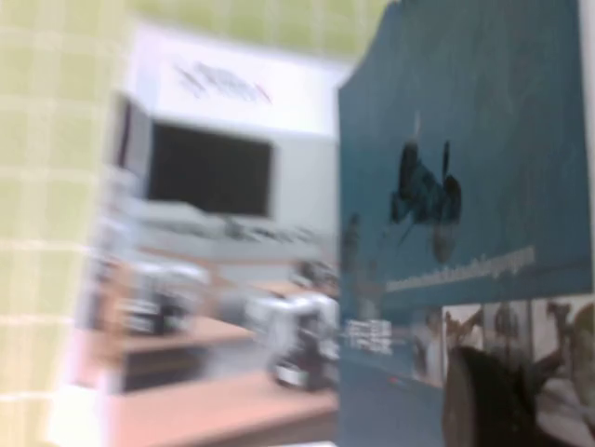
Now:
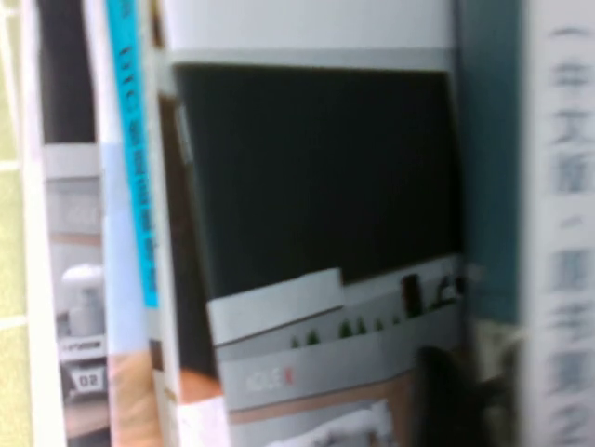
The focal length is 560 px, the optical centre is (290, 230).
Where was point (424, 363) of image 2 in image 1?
on the gripper
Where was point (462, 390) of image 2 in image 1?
on the gripper
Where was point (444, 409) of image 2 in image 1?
on the gripper
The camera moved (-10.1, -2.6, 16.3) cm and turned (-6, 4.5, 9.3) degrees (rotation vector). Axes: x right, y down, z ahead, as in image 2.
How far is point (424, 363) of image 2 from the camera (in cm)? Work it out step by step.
Match in image 1: it moves with the camera, so can't triangulate
Depth ≈ 10.2 cm
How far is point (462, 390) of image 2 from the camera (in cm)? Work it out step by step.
Match in image 1: it moves with the camera, so can't triangulate
Depth ≈ 9.3 cm
